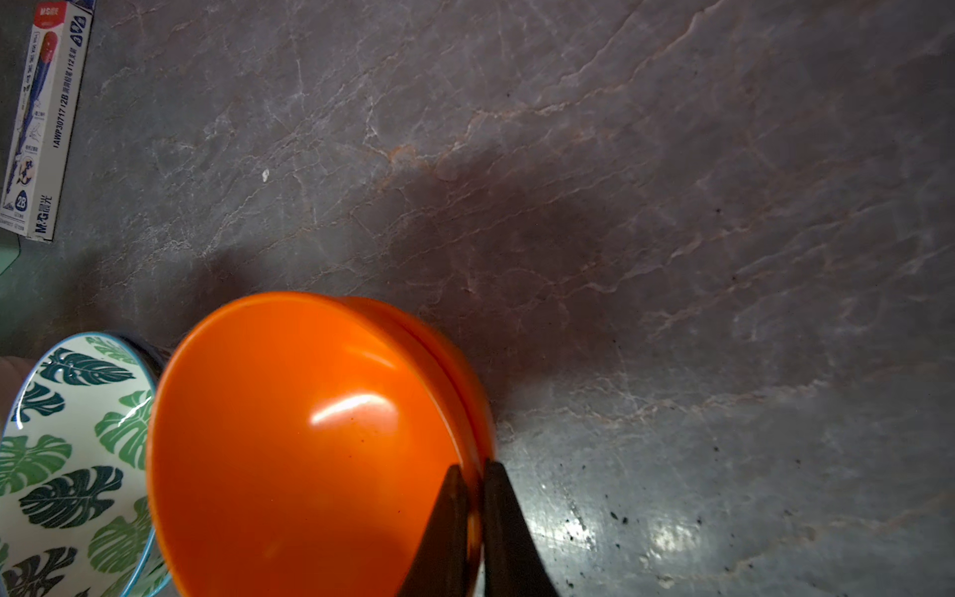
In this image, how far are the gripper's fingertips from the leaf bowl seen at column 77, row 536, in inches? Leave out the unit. 9.1
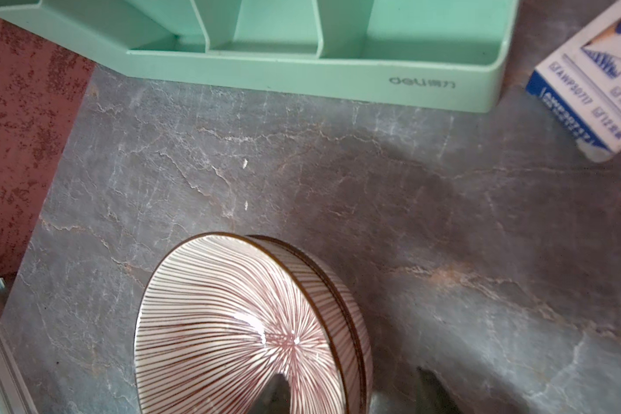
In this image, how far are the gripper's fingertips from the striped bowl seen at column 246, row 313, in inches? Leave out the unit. 3.4
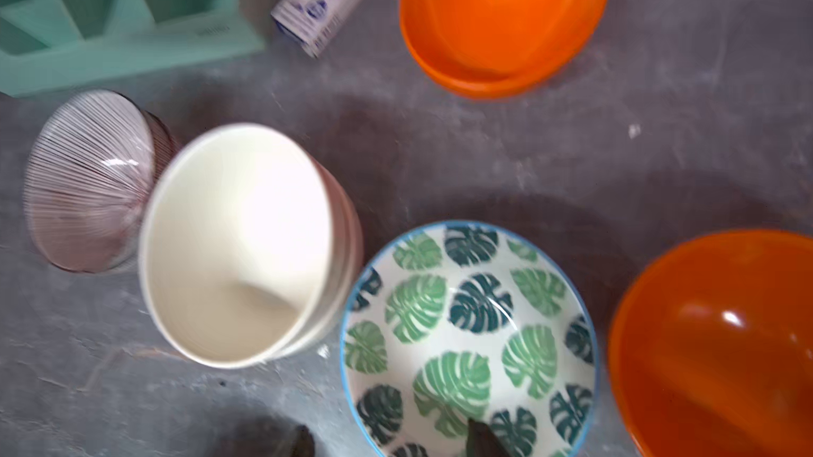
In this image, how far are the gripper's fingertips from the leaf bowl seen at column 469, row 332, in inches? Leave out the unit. 5.1
